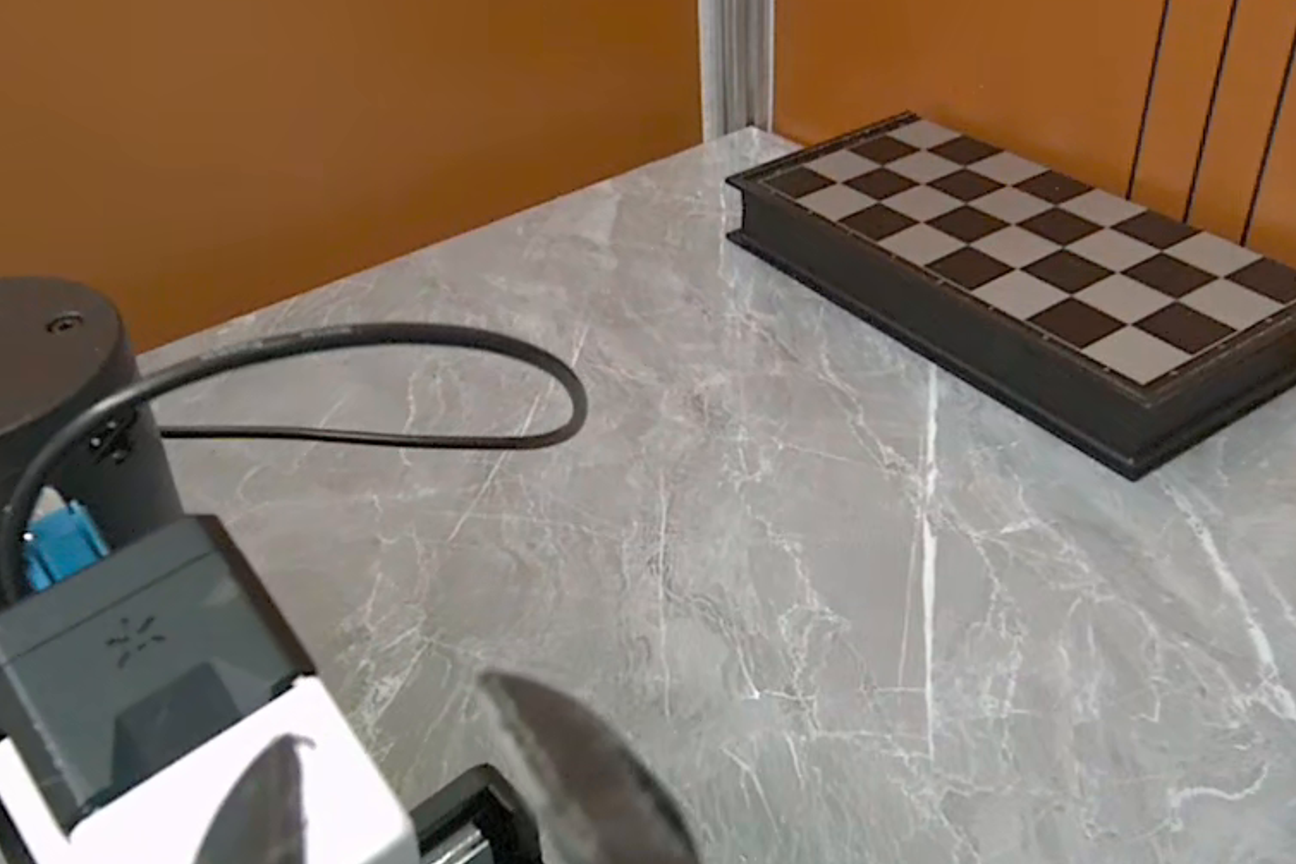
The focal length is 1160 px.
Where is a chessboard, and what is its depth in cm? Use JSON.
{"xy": [1106, 315], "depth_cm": 57.7}
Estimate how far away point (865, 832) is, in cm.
40.6
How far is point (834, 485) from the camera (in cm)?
55.1
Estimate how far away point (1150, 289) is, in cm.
59.2
